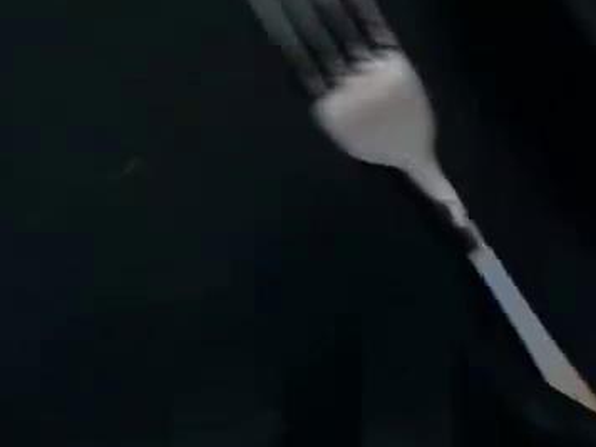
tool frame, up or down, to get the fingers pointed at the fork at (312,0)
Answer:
Up.
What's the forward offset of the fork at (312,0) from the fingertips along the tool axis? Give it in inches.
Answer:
1.0 inches.
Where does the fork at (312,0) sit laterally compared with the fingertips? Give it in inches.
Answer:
0.8 inches to the left.
